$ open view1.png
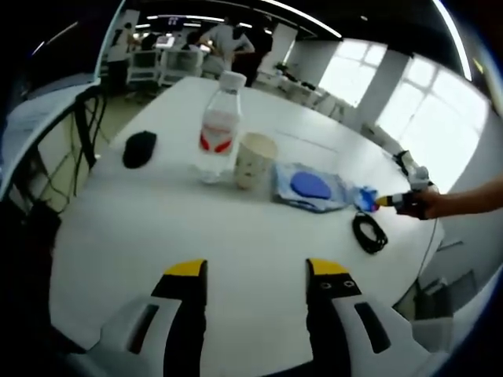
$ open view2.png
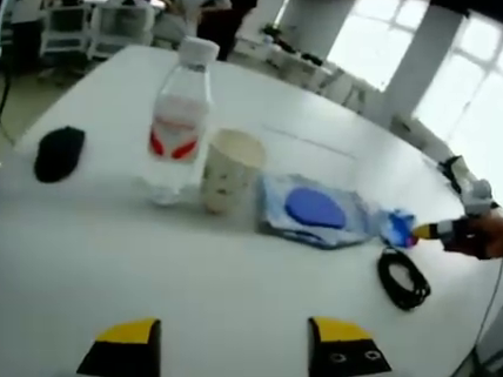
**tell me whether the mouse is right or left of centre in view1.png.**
left

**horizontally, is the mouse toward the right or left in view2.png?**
left

